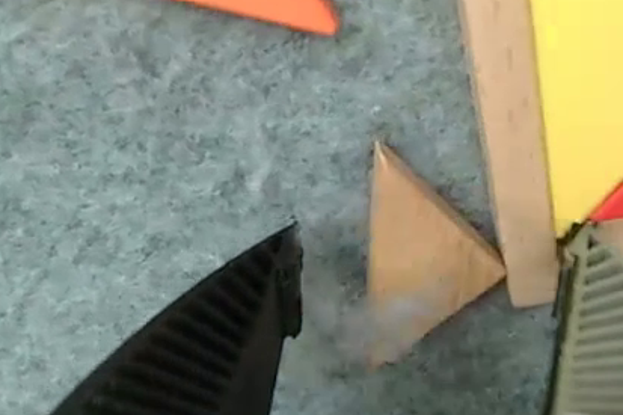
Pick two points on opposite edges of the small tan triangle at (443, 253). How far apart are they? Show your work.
Physical span ≈ 2.3 cm
Endpoints: (368, 253), (498, 253)
Apparent span = 498 − 368 = 130 px
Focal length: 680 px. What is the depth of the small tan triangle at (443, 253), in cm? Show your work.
Depth = focal length × physical span / apparent span = 680 × 2.3 / 130 = 12.0 cm
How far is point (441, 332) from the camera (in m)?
0.134
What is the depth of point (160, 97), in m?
0.112
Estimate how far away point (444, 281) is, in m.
0.119
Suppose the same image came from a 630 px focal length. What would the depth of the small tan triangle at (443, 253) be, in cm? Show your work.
Depth = focal length × physical span / apparent span = 630 × 2.3 / 130 = 11.1 cm
